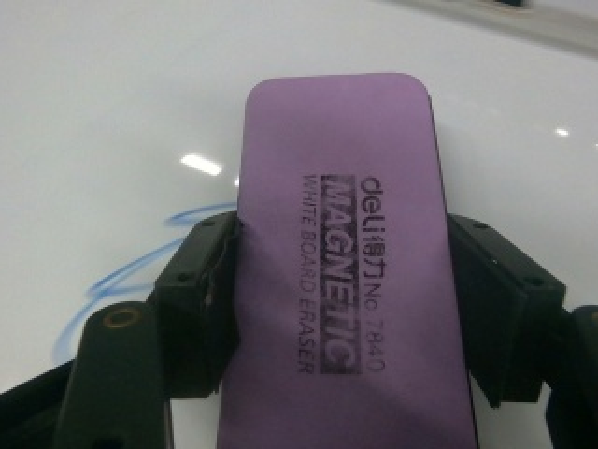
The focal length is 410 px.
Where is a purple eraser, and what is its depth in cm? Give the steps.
Pixel: (344, 378)
Edges: (238, 261), (449, 261)
Size in pixels = 449 - 238 = 211 px
True size ≈ 4.3 cm
Depth = focal length * true size / size in pixels = 410 * 4.3 / 211 = 8.4 cm
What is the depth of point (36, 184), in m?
0.142
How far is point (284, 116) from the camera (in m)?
0.096
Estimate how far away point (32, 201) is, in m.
0.140
